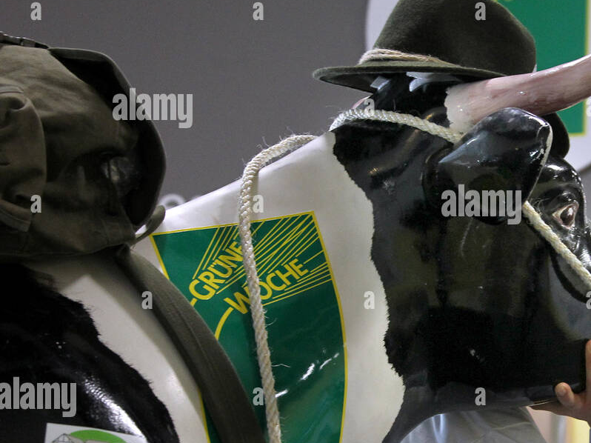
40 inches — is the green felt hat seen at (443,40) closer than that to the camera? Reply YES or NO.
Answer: NO
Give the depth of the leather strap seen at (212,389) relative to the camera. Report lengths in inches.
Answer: Somewhere near 73.1 inches.
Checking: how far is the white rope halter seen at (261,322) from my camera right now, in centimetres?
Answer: Somewhere near 194.1 centimetres.
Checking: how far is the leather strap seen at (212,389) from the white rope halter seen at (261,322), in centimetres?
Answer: Roughly 12.4 centimetres in a straight line.
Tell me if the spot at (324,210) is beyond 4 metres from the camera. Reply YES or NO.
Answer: NO
